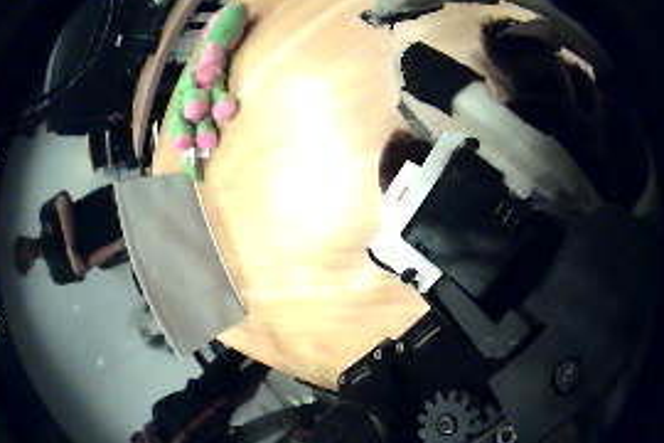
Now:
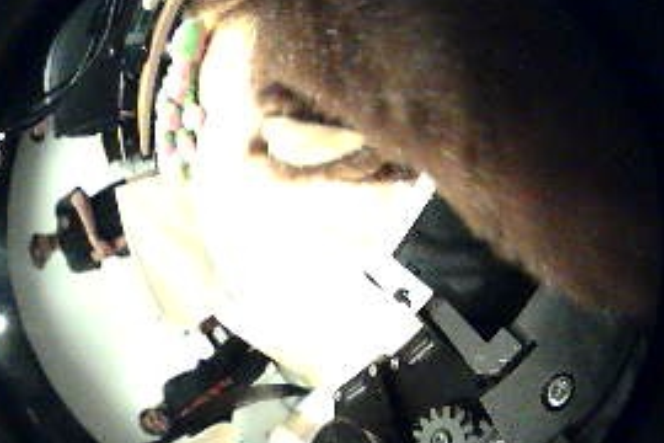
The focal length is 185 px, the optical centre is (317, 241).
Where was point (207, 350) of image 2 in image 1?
[196, 370]
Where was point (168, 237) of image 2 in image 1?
[175, 243]
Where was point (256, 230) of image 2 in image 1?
[307, 228]
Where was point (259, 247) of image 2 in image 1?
[307, 248]
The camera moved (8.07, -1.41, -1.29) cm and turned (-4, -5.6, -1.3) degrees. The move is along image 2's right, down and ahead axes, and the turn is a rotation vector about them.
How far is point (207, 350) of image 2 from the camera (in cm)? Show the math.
Match in image 1: (196, 370)
Lens distortion: too large to triangulate
Estimated depth ≈ 218.6 cm
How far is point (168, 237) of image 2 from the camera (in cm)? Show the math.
Match in image 1: (175, 243)
Lens distortion: too large to triangulate
Estimated depth ≈ 31.5 cm
